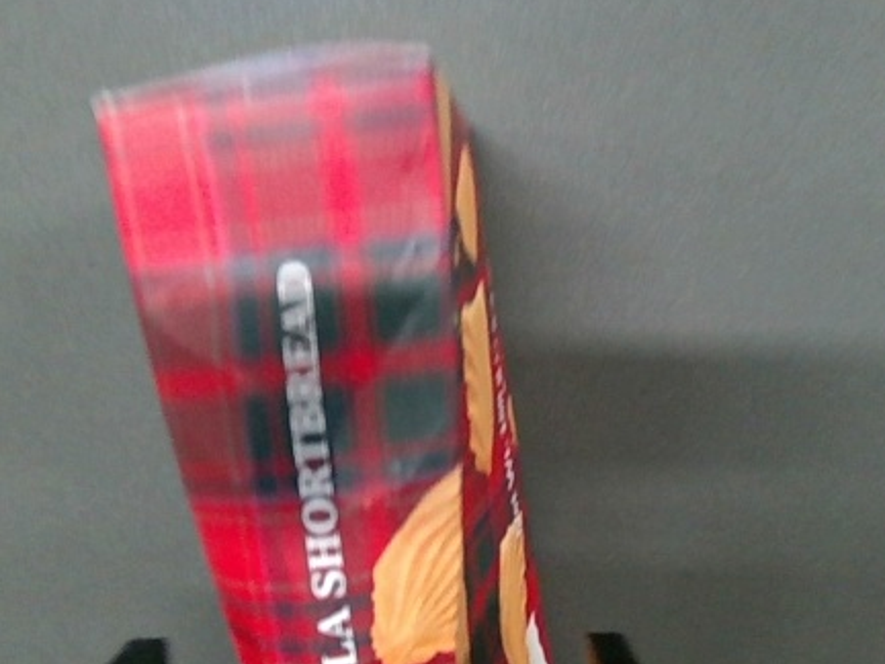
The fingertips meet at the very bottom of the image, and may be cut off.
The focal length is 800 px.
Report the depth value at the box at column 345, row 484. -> 9.4 centimetres
